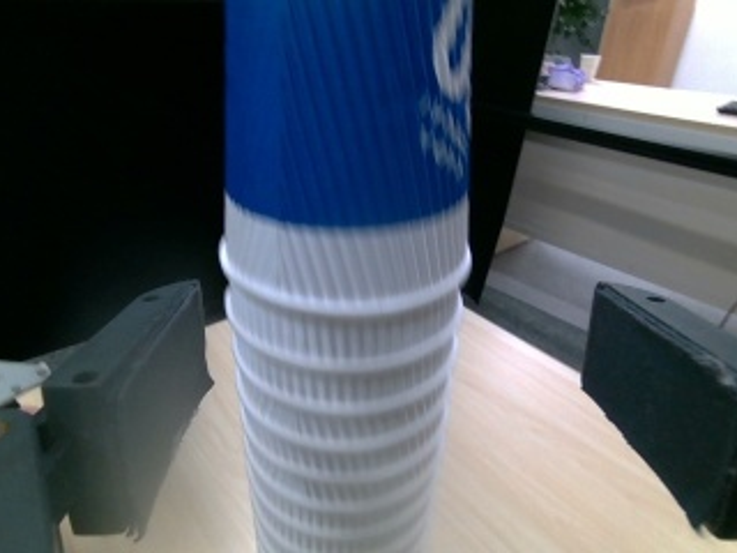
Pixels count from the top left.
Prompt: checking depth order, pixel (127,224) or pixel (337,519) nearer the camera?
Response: pixel (337,519)

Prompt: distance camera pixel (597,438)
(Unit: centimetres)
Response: ~47.3 cm

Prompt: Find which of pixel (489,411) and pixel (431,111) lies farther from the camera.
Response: pixel (489,411)

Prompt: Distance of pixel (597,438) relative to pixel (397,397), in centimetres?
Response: ~40.0 cm

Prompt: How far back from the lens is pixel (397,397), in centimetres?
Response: ~14.9 cm

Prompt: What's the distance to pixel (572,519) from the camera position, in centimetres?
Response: ~39.8 cm

